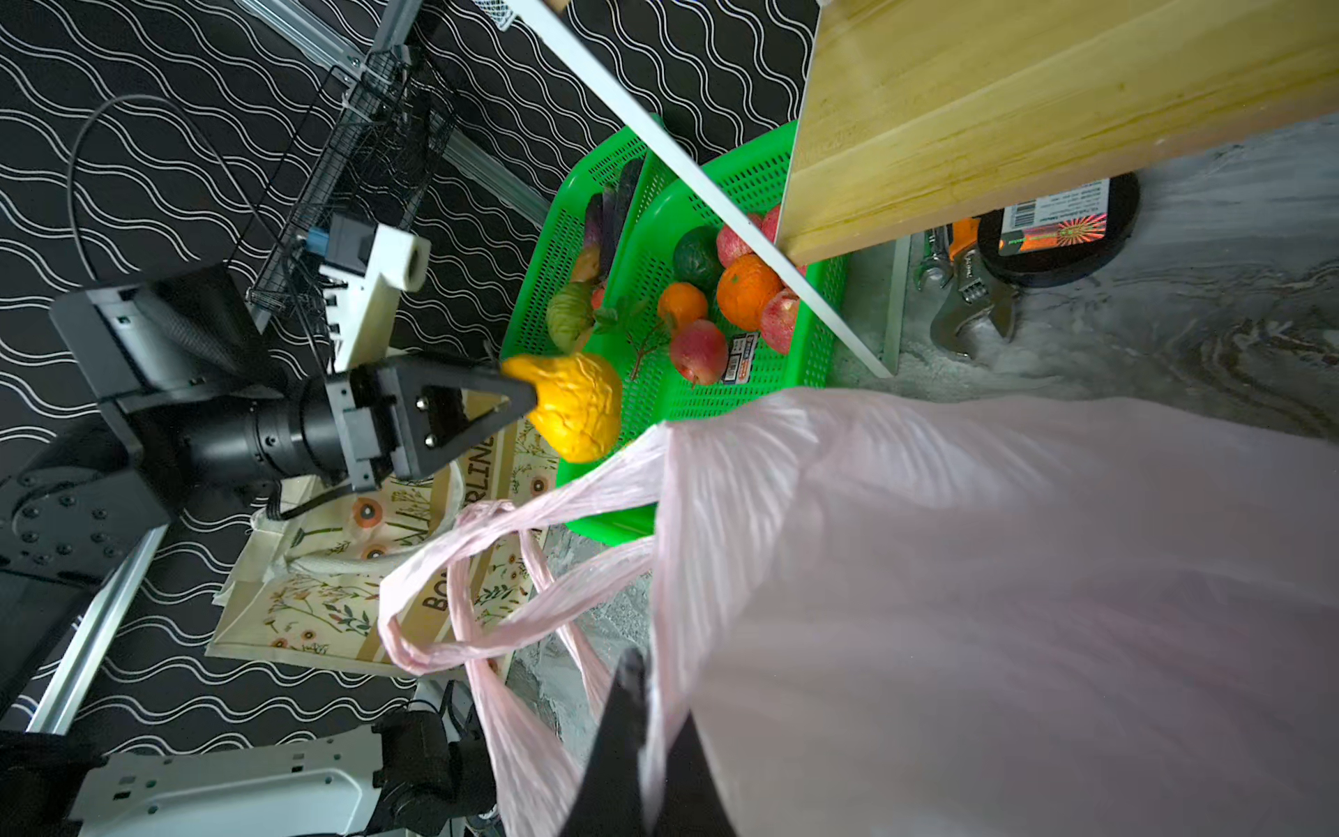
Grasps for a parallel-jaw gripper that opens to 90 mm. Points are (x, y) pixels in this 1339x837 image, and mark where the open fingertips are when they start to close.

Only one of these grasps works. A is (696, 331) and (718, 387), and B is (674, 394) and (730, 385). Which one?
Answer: A

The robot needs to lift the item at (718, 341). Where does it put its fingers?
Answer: [[677, 382], [736, 329]]

